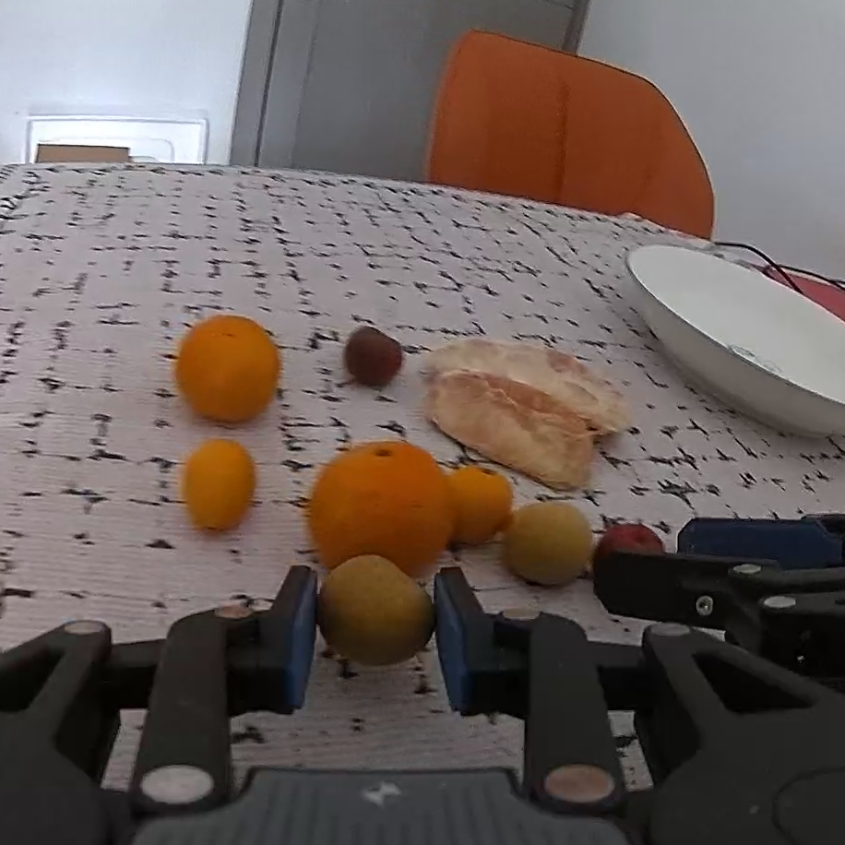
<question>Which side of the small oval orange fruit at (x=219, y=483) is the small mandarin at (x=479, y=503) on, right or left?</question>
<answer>right</answer>
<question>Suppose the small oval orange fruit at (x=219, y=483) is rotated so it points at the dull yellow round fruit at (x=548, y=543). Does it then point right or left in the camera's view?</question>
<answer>right</answer>
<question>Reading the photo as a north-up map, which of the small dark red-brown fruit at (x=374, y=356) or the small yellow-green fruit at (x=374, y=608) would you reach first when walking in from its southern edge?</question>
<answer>the small yellow-green fruit</answer>
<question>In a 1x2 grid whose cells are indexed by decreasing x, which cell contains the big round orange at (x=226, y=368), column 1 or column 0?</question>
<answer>column 1</answer>
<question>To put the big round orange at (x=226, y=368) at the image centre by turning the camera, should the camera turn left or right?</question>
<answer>left</answer>
